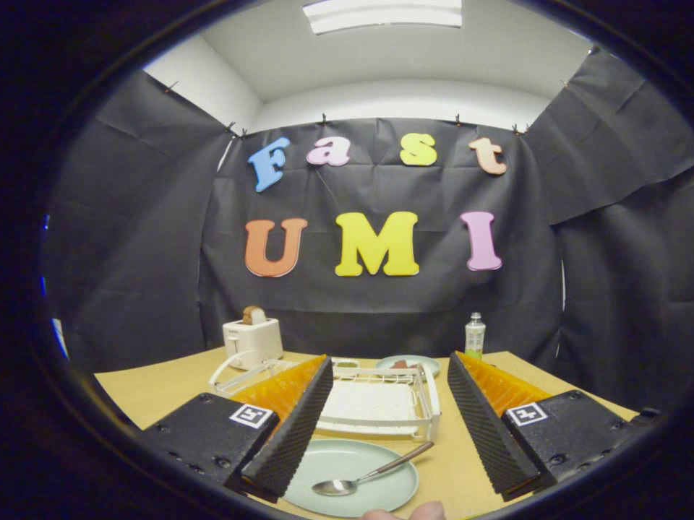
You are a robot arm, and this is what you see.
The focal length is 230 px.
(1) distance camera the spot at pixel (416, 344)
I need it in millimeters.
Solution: About 867 mm.
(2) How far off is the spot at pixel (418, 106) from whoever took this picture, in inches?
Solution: About 43.8 in.
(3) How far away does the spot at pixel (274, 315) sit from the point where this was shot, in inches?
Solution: About 38.9 in.
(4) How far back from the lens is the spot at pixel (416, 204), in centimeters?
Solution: About 100.4 cm.
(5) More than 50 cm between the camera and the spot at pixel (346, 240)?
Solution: Yes.
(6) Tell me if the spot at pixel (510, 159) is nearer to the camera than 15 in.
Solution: No.
